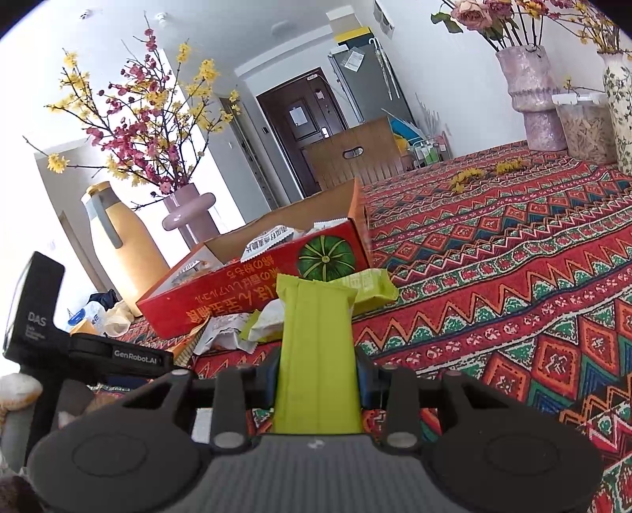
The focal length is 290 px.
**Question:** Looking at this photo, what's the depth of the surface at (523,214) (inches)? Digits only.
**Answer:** 10.7

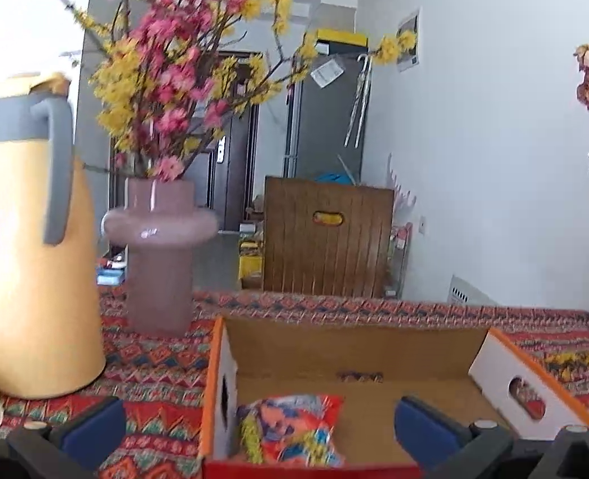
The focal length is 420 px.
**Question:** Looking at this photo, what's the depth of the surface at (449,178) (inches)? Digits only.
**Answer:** 70.3

